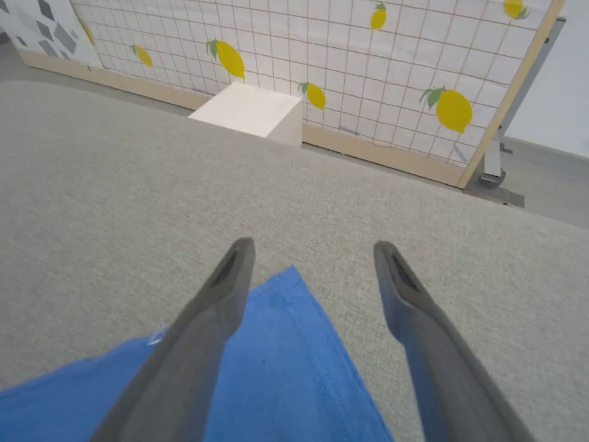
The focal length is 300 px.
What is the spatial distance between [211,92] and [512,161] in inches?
36.80

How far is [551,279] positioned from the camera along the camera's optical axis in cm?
21.8

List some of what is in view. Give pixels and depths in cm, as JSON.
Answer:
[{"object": "lemon-printed grid panel", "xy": [338, 73], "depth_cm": 72.3}, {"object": "white box", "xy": [251, 111], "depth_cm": 77.8}]

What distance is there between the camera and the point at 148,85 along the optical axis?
104.8 centimetres

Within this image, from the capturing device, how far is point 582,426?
153mm

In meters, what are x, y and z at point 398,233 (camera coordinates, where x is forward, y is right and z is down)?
(0.245, 0.085, 0.010)

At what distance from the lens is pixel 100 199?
0.865 ft

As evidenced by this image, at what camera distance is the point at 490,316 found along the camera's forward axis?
7.74 inches

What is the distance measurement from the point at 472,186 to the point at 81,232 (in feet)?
2.83

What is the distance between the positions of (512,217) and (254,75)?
758mm

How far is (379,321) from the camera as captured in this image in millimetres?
193

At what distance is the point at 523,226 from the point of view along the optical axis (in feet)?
0.84

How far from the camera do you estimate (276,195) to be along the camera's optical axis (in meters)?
0.27

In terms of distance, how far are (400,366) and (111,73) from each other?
131.9 centimetres

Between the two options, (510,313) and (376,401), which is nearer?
(376,401)

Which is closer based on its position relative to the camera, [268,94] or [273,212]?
[273,212]

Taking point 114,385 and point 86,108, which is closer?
point 114,385

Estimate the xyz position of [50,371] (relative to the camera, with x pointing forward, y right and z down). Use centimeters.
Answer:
(17.3, -14.1, 8.7)
